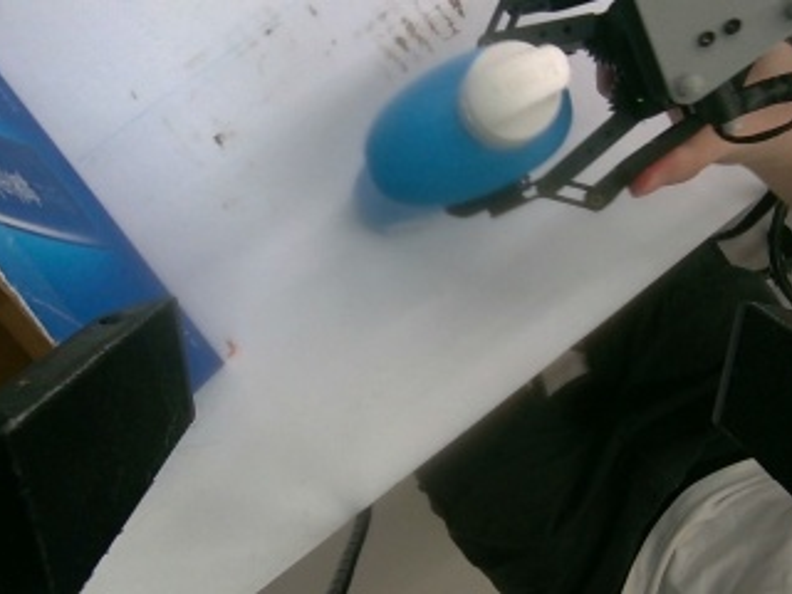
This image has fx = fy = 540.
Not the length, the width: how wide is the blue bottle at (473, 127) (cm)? Probably around 4.9 centimeters.
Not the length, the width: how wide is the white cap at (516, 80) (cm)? Probably around 3.2 centimeters.
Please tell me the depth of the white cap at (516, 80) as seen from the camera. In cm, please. About 17.1 centimeters from the camera.
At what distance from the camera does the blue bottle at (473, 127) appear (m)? It's 0.183 meters away.
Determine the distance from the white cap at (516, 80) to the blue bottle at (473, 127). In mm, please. My estimate is 20 millimeters.
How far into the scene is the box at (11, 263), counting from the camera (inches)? I'd estimate 7.6 inches.
